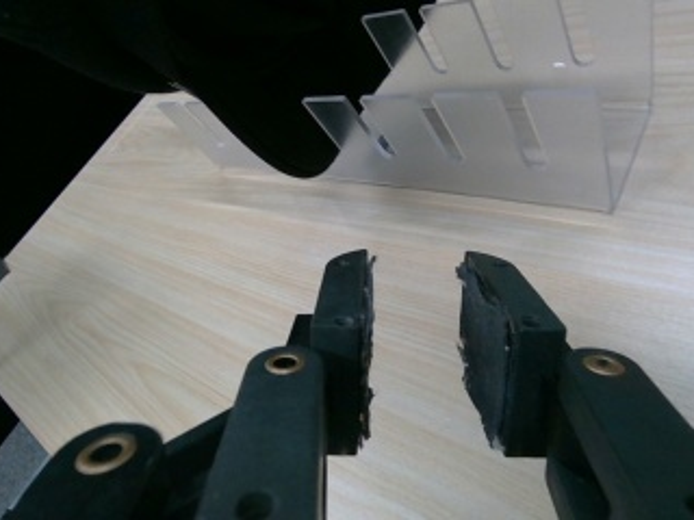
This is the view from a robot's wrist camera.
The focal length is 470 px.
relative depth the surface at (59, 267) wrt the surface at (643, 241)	250 mm.
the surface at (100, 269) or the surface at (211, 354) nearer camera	The surface at (211, 354).
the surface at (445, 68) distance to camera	279 mm.
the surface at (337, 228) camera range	279 mm.
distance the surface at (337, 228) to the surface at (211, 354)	102 mm.
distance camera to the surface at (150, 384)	285 mm.
